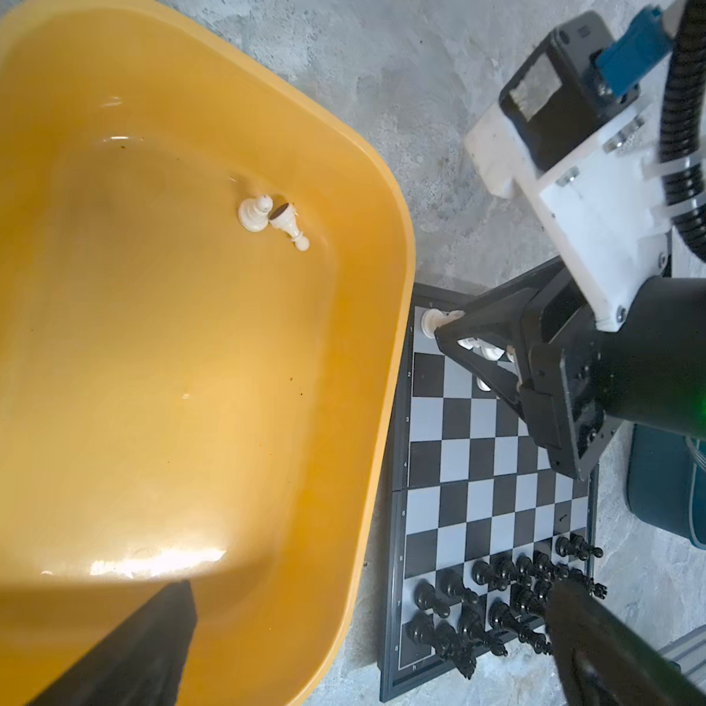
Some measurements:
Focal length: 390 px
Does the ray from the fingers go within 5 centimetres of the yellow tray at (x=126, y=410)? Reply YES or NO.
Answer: NO
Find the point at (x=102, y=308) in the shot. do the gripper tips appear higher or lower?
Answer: The gripper tips are lower in the shot.
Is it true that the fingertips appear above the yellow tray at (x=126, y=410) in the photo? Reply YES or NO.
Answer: NO.
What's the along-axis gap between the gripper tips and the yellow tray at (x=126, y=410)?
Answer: 0.099 metres along the approach axis.
